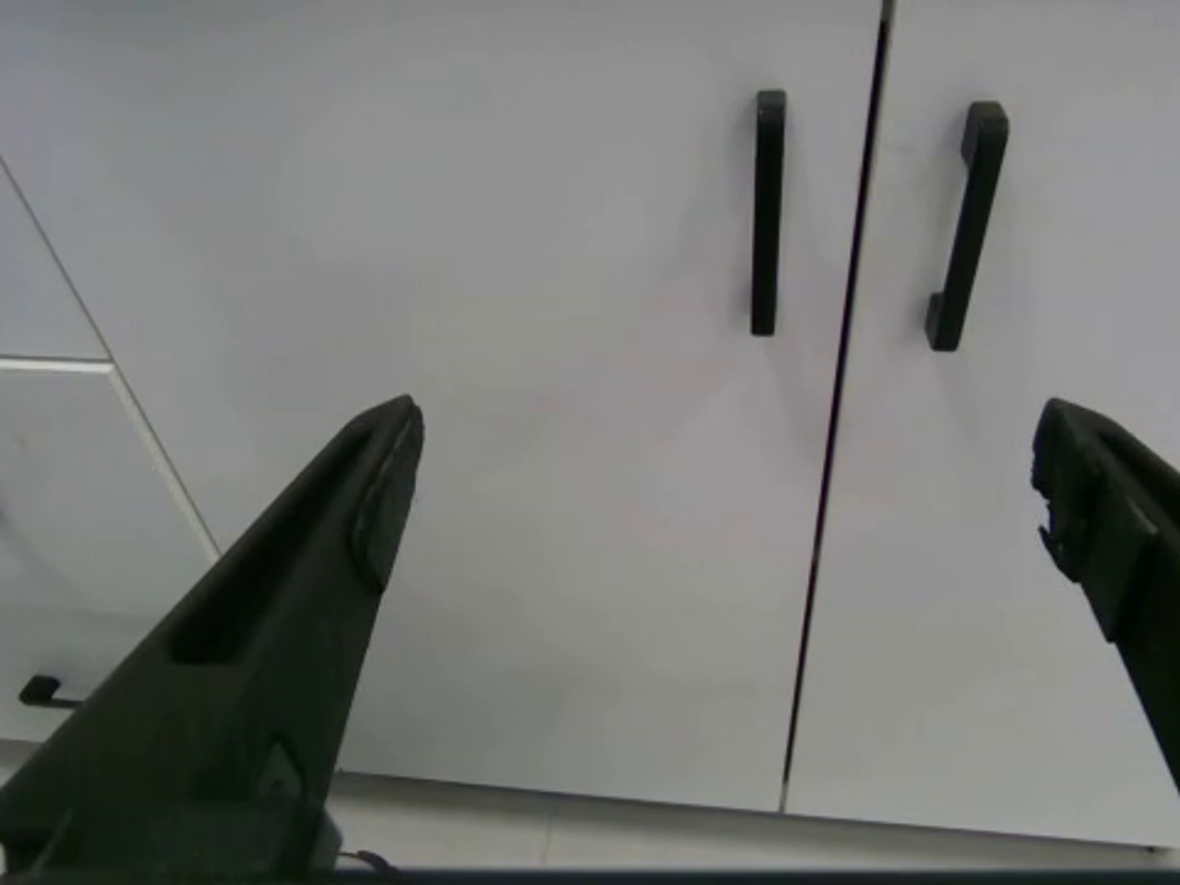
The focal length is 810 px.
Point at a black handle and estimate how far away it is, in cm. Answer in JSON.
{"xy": [984, 143], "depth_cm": 32.6}
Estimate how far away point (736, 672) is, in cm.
60.0
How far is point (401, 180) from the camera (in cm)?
36.8
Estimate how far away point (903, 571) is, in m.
0.520
